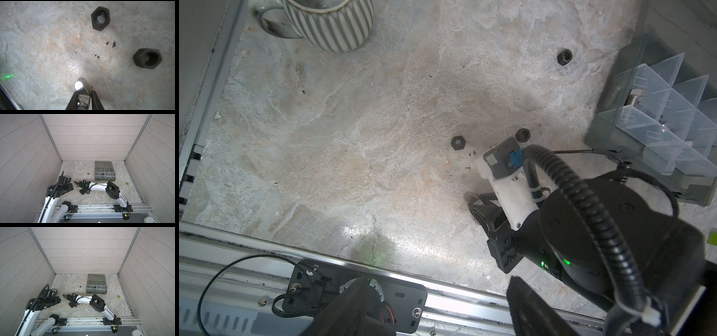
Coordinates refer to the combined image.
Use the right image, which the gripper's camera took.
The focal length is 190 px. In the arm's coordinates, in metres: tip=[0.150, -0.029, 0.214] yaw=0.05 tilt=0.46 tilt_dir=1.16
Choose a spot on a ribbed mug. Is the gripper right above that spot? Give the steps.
Ribbed mug: pixel (330, 20)
Spot straight below the gripper: (408, 204)
Gap right in the picture ≈ -0.084 m
Gap up in the picture ≈ 0.204 m
Picture right, in the arm's axes = (cos(yaw), sin(yaw)) = (cos(0.05), sin(0.05)) = (0.999, 0.050)
Picture up, in the arm's axes = (-sin(yaw), cos(yaw)) = (-0.050, 0.999)
Move = gap right · picture right + gap up · picture up = -0.084 · (0.999, 0.050) + 0.204 · (-0.050, 0.999) = (-0.094, 0.200) m
Goal = tip + move = (0.150, -0.029) + (-0.094, 0.200) = (0.056, 0.171) m
Length of the move = √((-0.094)² + 0.200²) = 0.221 m
Lined up (within 0.02 m)? 0.221 ≥ 0.02, so no
